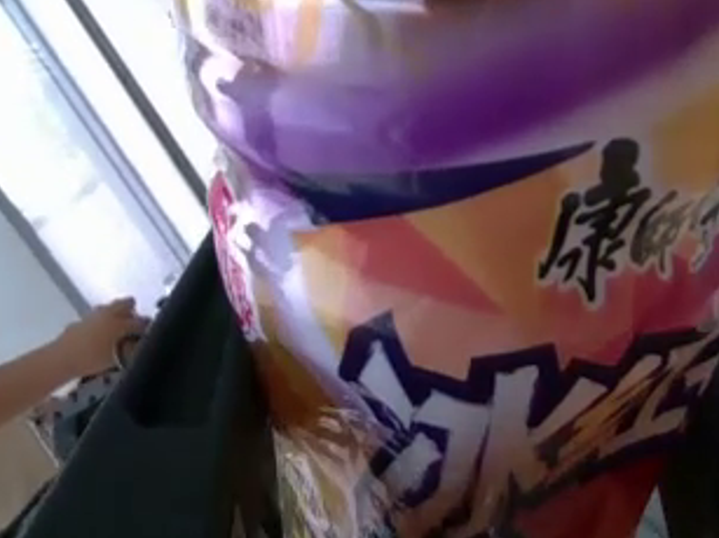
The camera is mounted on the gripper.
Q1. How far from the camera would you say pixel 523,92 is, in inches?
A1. around 2.3 in

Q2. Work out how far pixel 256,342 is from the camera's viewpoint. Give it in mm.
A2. around 87 mm

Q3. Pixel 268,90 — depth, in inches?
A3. around 2.6 in

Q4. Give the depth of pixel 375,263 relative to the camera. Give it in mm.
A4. around 70 mm

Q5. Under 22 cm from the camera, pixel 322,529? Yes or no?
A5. yes

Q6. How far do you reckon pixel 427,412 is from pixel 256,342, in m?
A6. around 0.021 m

